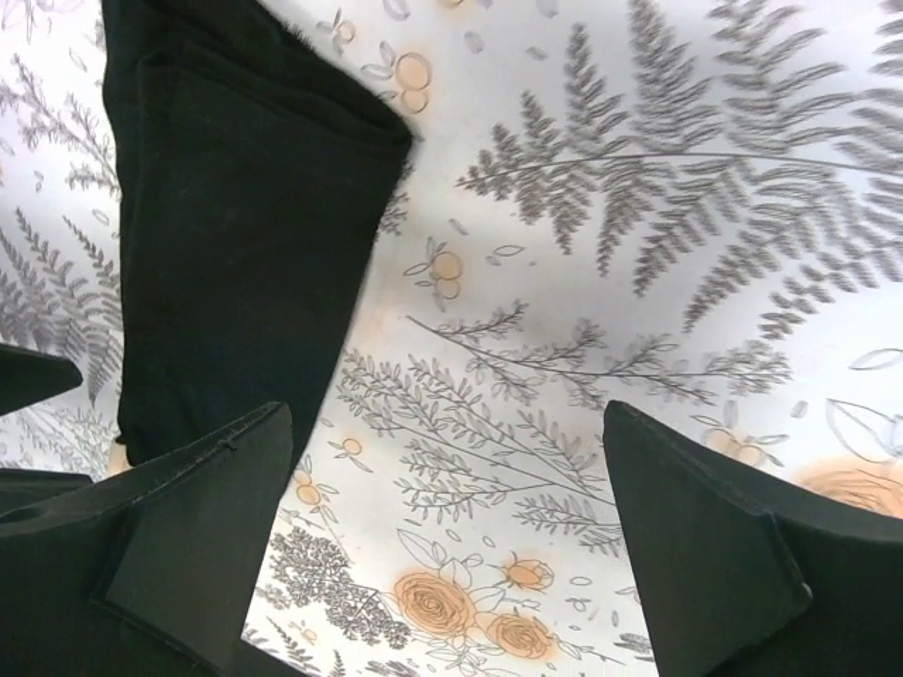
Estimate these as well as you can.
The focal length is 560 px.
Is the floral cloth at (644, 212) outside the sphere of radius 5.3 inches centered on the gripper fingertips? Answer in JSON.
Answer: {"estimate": false}
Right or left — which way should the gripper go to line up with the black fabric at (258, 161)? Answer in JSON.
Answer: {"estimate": "left"}
